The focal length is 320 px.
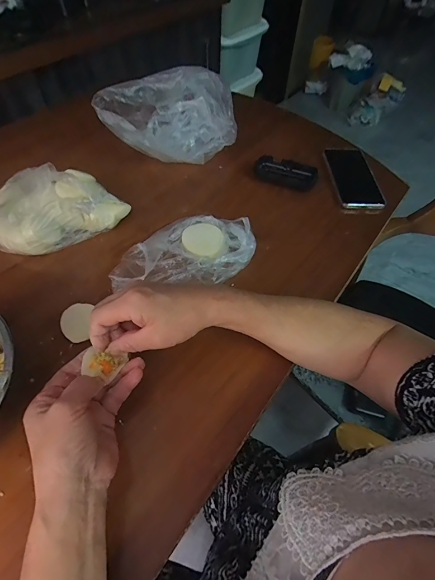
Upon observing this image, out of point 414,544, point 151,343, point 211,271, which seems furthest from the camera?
point 211,271

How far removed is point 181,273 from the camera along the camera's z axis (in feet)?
1.422

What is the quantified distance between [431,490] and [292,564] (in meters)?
0.110

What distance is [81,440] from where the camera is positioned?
0.252m

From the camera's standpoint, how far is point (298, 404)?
3.537ft

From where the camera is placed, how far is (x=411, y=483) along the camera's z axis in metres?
0.222

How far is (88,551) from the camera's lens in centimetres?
23.4

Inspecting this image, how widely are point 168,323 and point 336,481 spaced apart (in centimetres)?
19.5

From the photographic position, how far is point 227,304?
32.3cm

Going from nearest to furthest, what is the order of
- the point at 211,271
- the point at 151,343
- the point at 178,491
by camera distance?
the point at 151,343
the point at 178,491
the point at 211,271

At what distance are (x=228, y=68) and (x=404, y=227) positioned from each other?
3.734 feet

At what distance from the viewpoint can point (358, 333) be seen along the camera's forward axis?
0.351 m

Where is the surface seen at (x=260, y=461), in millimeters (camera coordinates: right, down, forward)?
(76, 303, 568)

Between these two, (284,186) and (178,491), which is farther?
(284,186)

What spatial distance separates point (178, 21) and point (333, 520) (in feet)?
4.636

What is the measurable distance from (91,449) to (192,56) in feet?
4.502

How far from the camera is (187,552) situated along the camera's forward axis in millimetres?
830

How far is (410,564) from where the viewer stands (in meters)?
0.177

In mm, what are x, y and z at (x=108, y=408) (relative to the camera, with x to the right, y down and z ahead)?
(-106, 115, 311)

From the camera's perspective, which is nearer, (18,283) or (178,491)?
(178,491)

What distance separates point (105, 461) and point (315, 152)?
65.0 cm

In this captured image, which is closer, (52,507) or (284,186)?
(52,507)

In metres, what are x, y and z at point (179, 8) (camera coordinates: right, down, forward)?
(-0.128, -0.945, 1.076)
